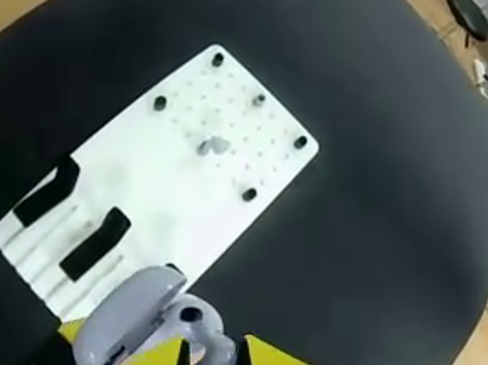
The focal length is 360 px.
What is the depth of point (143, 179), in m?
0.31
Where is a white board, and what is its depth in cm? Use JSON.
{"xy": [187, 206], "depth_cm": 31.8}
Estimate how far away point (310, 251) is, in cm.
35.0
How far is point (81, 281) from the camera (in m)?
0.28
